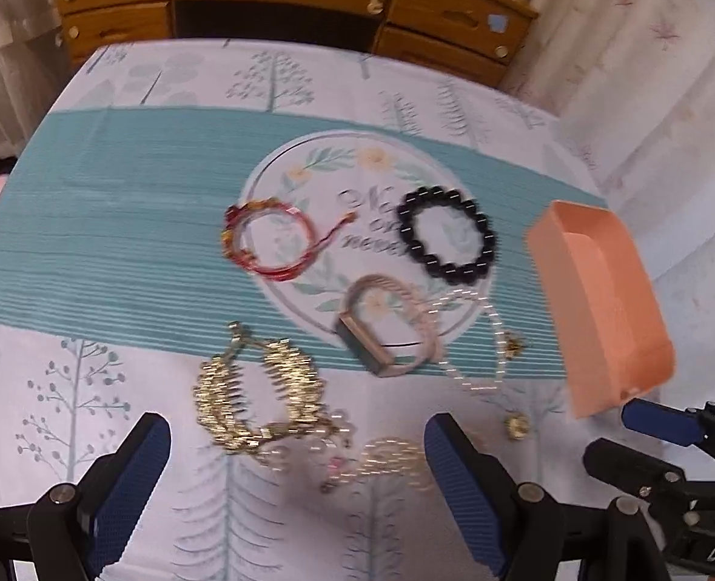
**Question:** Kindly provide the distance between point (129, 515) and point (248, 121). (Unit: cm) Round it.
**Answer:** around 32 cm

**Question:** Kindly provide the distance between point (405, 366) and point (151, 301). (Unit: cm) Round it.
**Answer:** around 17 cm

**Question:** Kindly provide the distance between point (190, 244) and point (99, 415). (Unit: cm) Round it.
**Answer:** around 13 cm

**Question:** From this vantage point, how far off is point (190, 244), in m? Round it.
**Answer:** around 0.24 m

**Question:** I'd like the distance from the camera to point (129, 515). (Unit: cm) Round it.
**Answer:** around 7 cm

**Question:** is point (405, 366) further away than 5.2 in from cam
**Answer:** yes

